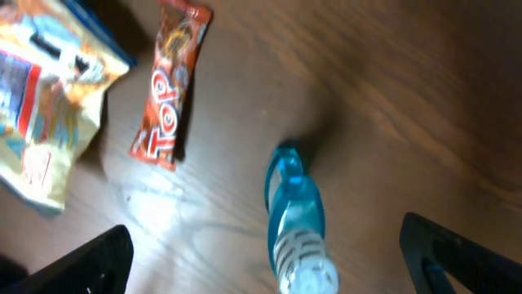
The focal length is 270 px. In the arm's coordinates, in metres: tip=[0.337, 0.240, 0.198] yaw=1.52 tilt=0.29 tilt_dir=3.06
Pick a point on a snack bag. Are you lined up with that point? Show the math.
Snack bag: pixel (64, 61)
Where the gripper would land: (257, 151)
Error right in the image ≈ -0.171 m
Error up in the image ≈ 0.088 m
Image right, in the arm's axes = (cos(yaw), sin(yaw)) = (cos(1.52), sin(1.52)) = (0.051, 0.999)
Image up, in the arm's axes = (-sin(yaw), cos(yaw)) = (-0.999, 0.051)
Move = error right × image right + error up × image up = -0.171 × (0.051, 0.999) + 0.088 × (-0.999, 0.051) = (-0.097, -0.166) m
Target = tip + move = (0.337, 0.240) + (-0.097, -0.166) = (0.240, 0.074) m
Length of the move = √((-0.097)² + (-0.166)²) = 0.192 m
Lined up (within 0.02 m)? 0.192 ≥ 0.02, so no
